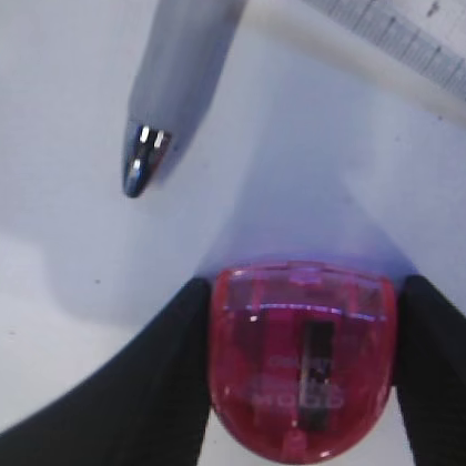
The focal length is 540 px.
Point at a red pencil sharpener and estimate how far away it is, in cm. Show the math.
Location: (300, 361)
Edges: (209, 362), (393, 362)
Span in the image = 393 − 209 = 184 px
True span ≈ 3.5 cm
Distance from the camera = focal length × true span / span in the image = 540 × 3.5 / 184 = 10.3 cm
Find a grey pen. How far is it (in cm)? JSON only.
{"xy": [190, 33], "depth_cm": 9.5}
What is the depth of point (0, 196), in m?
0.113
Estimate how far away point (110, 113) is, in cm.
10.7
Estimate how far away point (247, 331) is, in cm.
10.2
